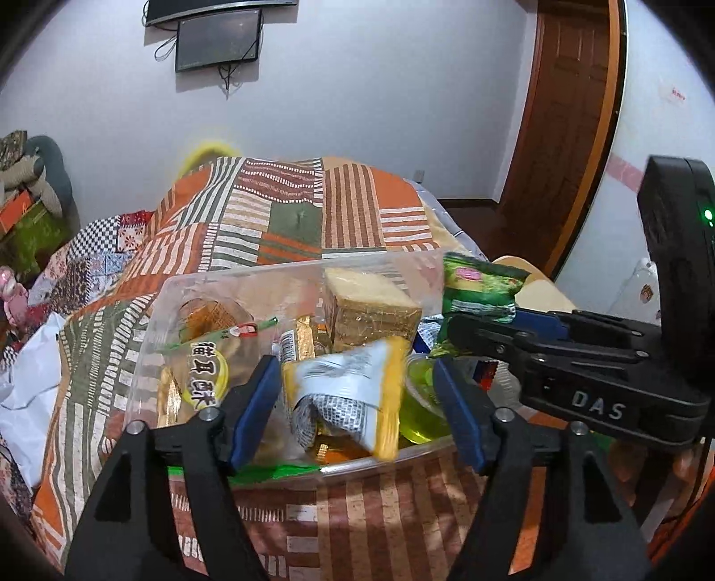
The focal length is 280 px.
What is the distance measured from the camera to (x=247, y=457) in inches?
2.67

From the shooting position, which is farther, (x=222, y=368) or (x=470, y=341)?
(x=470, y=341)

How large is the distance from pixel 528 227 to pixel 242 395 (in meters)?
2.255

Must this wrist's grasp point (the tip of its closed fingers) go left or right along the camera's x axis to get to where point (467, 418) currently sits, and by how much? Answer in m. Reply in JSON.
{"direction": "right", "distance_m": 0.035}

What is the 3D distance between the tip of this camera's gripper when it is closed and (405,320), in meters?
0.050

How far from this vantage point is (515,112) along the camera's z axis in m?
1.584

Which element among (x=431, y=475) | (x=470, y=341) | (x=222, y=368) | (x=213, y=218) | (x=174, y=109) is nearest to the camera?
(x=222, y=368)

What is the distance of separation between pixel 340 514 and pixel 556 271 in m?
1.430

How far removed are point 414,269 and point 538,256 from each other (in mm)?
2013

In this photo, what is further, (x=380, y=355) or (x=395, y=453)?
(x=380, y=355)

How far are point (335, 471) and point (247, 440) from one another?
0.178 ft

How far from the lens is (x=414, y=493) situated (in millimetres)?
151

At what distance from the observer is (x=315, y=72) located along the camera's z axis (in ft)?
3.453

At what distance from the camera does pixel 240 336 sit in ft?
0.435

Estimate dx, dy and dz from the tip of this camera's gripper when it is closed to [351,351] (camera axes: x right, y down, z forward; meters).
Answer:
(-0.004, 0.000, 0.021)

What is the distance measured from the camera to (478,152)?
69.46 inches

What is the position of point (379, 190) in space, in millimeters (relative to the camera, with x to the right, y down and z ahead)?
(48, -229, 605)

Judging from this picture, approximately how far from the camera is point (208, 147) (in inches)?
43.20

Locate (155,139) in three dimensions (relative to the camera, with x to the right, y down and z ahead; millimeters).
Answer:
(-997, -738, 925)

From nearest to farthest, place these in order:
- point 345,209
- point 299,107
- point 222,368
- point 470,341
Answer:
point 222,368, point 470,341, point 345,209, point 299,107

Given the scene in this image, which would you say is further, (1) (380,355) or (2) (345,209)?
(2) (345,209)

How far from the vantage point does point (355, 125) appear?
4.397 feet

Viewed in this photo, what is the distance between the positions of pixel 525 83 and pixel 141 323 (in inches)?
98.52

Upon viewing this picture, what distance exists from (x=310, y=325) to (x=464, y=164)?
2057 millimetres

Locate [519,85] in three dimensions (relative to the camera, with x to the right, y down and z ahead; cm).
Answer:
(126.3, -159.6, 141.3)

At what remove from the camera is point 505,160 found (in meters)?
1.868

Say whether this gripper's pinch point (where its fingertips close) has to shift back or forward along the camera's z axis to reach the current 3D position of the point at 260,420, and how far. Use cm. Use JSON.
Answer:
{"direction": "back", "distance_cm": 4.7}
